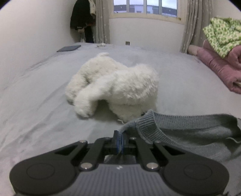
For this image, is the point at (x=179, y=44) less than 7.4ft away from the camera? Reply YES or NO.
YES
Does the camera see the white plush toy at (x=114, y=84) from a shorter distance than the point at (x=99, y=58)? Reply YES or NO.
YES
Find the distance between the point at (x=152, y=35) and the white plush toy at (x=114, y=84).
About 6.4ft apart.
